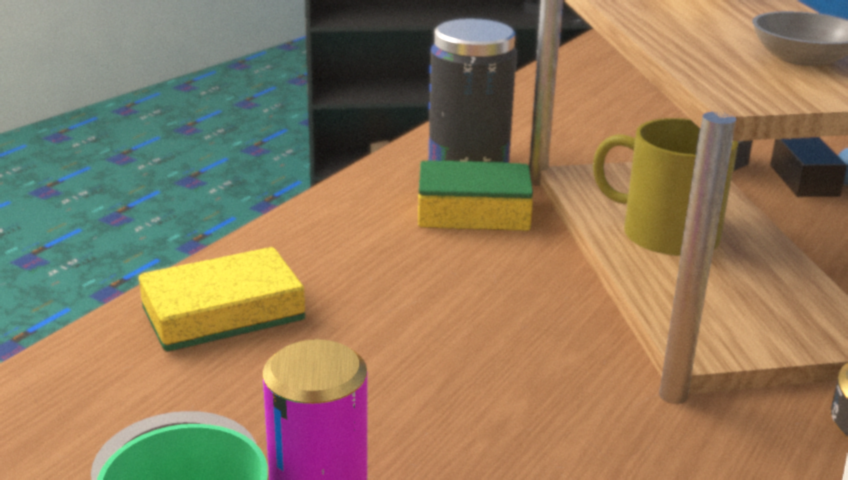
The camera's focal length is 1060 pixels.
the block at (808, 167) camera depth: 1.023 m
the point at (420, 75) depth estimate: 2.296 m
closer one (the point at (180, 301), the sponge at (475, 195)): the point at (180, 301)
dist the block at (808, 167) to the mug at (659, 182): 0.235 m
